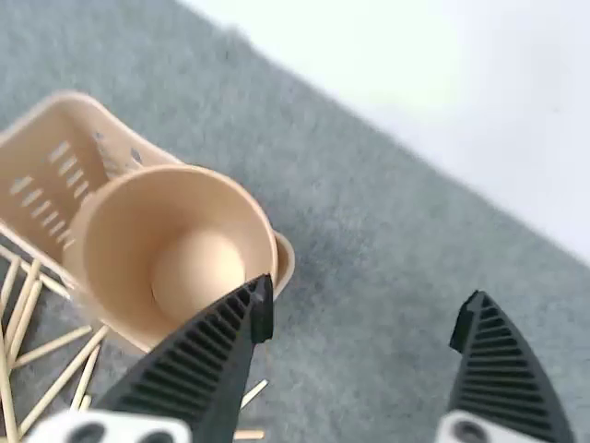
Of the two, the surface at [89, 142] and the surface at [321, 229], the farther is the surface at [321, 229].
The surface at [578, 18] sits 30.5 centimeters from the camera.
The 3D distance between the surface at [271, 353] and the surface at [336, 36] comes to 30.0 centimeters.
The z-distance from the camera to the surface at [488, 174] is 45.6 centimeters.
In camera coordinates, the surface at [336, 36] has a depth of 40.9 centimeters.
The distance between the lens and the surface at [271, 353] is 34.6 centimeters.
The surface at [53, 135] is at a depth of 25.0 centimeters.
